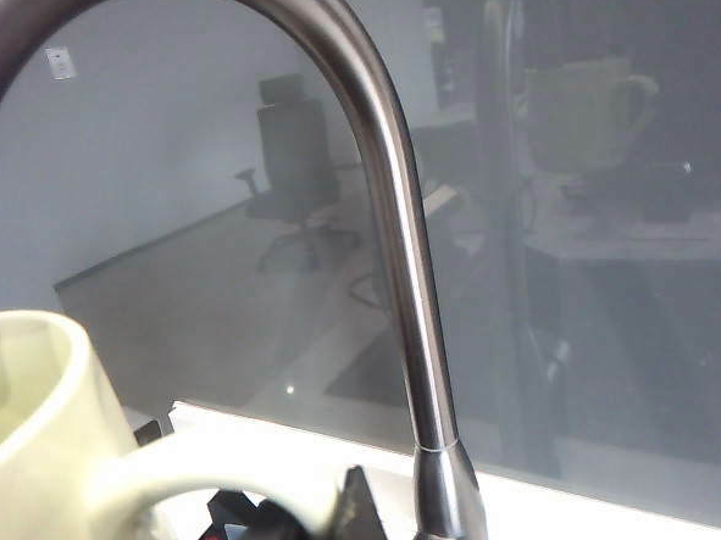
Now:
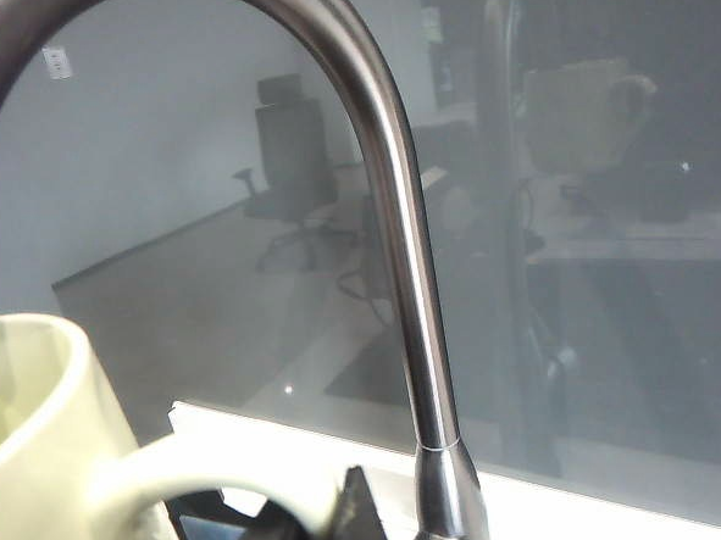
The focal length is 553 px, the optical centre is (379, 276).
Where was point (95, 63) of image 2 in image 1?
[97, 63]
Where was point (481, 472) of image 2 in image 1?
[480, 472]
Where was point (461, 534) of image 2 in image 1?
[459, 535]
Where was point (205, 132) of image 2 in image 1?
[206, 132]
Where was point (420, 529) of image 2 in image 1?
[418, 530]
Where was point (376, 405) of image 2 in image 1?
[376, 405]
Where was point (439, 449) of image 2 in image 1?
[437, 449]
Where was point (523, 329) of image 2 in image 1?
[524, 330]
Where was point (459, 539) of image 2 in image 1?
[457, 539]
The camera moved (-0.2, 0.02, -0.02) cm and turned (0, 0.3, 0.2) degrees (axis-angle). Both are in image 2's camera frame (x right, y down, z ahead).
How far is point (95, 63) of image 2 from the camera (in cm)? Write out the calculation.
In image 1: (97, 63)
Lens distortion: small
Corrected for the turn = (97, 63) rotated by (0, -0.3, -0.2) degrees = (93, 63)
Disparity in x = 93 - 95 = -2 px, too small to triangulate
Depth by eye: about 41.7 cm
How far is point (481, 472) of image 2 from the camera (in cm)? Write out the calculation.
In image 1: (480, 472)
Lens distortion: small
Corrected for the turn = (480, 472) rotated by (0, -0.3, -0.2) degrees = (478, 471)
Disparity in x = 478 - 481 = -3 px, too small to triangulate
Depth by eye: about 40.4 cm
